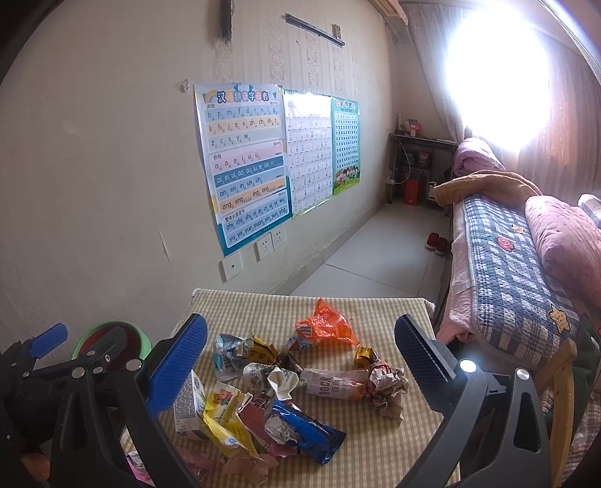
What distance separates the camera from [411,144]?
203.0 centimetres

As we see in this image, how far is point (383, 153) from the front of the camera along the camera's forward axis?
6.159 ft

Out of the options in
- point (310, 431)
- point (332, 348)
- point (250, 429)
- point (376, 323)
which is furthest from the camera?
point (376, 323)

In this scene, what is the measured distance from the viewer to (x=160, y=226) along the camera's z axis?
1.834 feet

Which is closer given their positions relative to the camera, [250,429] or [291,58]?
[250,429]

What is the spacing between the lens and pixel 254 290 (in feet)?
3.178

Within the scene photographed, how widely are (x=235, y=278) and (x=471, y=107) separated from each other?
8.683 feet

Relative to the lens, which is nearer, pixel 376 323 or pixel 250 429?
pixel 250 429

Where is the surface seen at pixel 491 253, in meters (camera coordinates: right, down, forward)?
(0.569, 0.000, 0.516)

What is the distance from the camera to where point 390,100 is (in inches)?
69.57

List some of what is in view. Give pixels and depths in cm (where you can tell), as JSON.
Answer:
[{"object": "bed", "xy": [514, 270]}, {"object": "pale tiled floor", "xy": [376, 255], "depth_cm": 145.0}, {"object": "bright curtained window", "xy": [499, 70]}]

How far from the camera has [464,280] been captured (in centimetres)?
48.1

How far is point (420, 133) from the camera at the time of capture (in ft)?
6.604

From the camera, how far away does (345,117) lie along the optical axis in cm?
118.7

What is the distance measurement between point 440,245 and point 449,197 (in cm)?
36.6

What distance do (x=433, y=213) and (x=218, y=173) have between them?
2069 mm

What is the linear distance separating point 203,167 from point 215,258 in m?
0.308

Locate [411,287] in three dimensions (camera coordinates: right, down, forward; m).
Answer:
(0.610, 0.187, 1.168)
